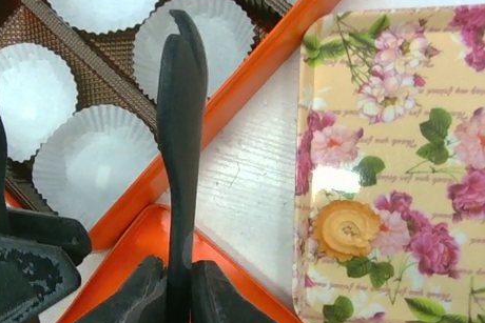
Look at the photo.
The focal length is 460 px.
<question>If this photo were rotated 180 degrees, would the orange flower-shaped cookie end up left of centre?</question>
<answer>Yes.</answer>
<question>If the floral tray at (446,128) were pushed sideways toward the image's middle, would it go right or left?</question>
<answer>Left.</answer>
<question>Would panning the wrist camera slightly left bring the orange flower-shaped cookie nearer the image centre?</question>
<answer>No.</answer>
